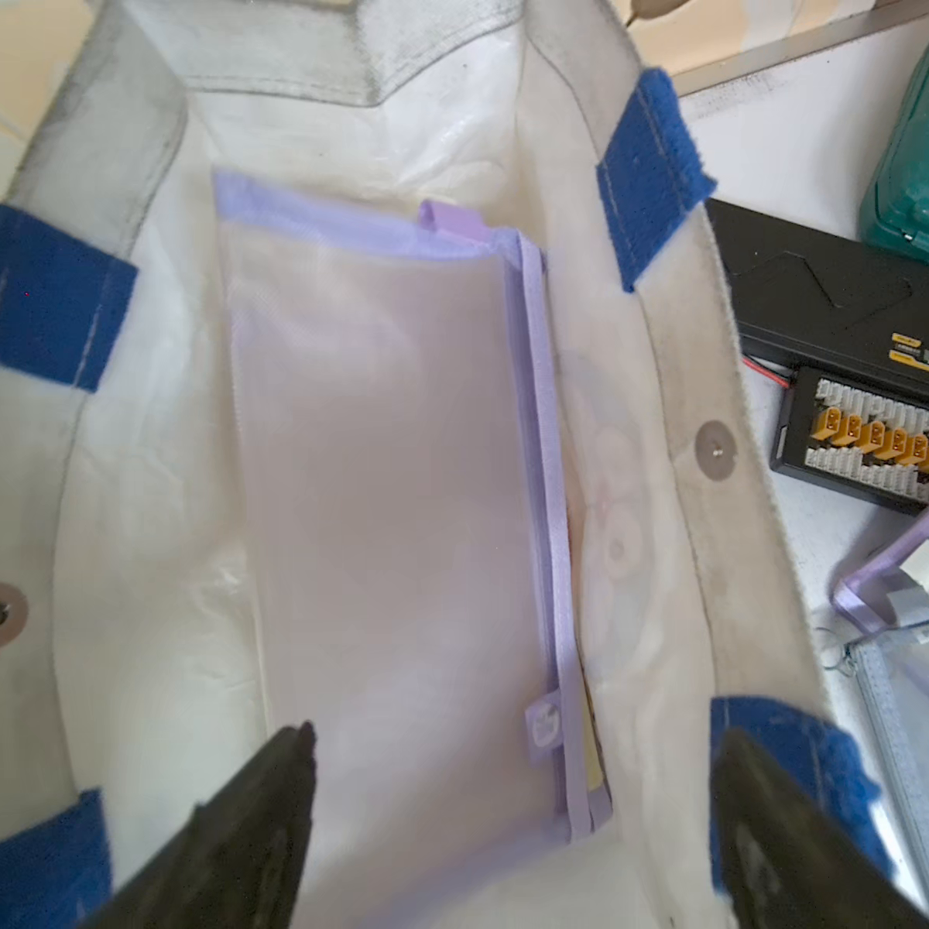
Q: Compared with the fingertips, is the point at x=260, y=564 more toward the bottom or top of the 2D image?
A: top
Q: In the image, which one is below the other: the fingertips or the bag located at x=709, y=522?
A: the fingertips
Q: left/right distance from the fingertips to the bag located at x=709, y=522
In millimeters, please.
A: right 49 millimeters
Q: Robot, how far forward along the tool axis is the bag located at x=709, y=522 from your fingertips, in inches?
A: approx. 1.9 inches
